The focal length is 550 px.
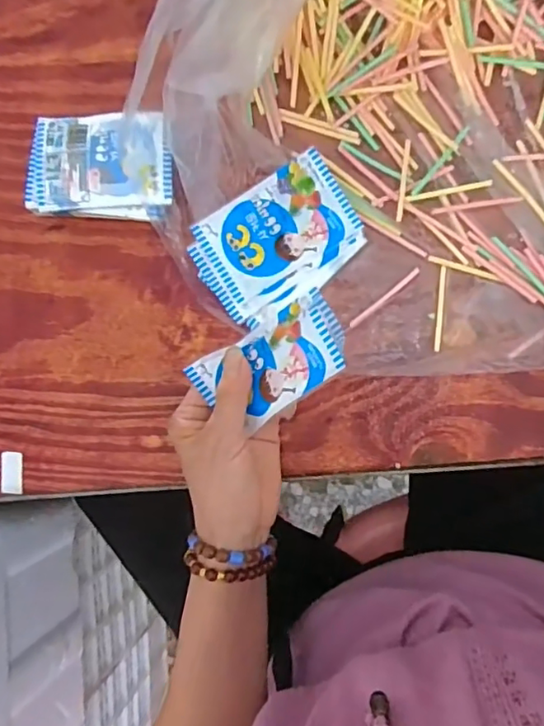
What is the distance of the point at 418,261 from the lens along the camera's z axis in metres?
0.403

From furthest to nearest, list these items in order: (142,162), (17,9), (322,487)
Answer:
(322,487) > (17,9) > (142,162)

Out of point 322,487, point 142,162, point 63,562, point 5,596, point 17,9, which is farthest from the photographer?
point 322,487

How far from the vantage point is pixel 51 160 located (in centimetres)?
40.9

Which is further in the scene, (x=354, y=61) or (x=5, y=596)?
(x=5, y=596)

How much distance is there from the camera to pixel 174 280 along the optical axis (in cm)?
42.1

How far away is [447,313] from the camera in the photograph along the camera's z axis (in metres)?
0.399

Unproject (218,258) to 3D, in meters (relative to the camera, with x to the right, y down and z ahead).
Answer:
(-0.038, -0.075, 0.397)

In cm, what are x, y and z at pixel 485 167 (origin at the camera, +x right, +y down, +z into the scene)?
(15.2, -14.0, 39.9)

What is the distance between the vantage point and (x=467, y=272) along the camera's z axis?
39.5 cm

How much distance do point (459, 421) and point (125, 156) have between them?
0.305m

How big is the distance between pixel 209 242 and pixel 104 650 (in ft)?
2.173

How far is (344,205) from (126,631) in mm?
749

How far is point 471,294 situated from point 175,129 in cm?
23.3

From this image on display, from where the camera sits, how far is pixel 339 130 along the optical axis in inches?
16.14

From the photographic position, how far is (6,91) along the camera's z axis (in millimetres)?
442

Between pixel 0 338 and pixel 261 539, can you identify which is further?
pixel 0 338

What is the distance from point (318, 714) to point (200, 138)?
35.7 centimetres

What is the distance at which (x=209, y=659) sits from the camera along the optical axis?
0.347 m

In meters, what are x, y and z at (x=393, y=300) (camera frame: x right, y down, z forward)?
(0.088, -0.045, 0.403)

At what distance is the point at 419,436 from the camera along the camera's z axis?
39.9cm

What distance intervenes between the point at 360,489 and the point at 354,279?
2.252 feet
